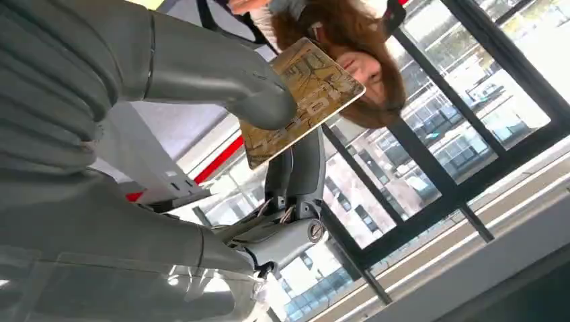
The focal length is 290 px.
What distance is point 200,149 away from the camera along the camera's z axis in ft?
12.154

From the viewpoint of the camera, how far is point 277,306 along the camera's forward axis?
12.579 ft

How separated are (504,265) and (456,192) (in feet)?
2.639

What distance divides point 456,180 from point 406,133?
0.737 metres

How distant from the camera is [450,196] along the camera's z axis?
310.1cm

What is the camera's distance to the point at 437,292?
2765 mm

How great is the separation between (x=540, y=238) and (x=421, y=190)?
1073 millimetres

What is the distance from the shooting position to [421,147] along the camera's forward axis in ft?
10.614

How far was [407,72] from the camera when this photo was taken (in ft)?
10.827

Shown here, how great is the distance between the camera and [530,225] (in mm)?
2532

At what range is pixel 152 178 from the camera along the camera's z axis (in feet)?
4.007

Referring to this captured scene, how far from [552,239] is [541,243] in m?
0.083

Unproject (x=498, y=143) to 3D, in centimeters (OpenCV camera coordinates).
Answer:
(220.1, -19.7, 297.4)

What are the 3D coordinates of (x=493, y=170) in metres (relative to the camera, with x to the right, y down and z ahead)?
(2.153, 0.081, 2.976)

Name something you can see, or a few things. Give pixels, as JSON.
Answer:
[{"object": "card", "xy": [301, 100]}]
